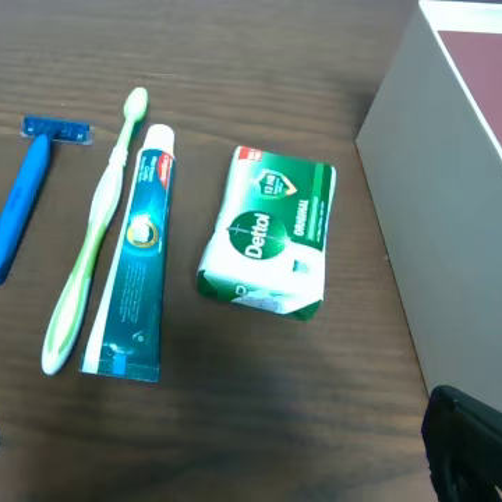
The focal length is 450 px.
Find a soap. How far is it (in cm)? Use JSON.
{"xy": [261, 269], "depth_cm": 20.2}
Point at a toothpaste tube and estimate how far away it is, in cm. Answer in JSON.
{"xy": [122, 343], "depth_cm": 19.9}
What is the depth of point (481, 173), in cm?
16.9
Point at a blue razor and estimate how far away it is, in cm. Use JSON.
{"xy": [48, 130], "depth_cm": 27.4}
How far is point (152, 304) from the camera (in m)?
0.209
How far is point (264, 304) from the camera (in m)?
0.214
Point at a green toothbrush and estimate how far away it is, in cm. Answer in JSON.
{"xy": [66, 320], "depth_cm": 20.4}
